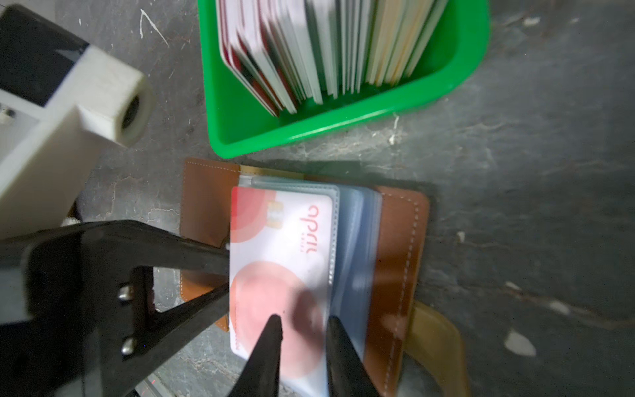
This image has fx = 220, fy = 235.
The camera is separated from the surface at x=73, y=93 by 3in.
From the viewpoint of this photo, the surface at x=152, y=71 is 8in away.
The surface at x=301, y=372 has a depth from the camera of 4in.
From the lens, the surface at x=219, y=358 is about 7in away.
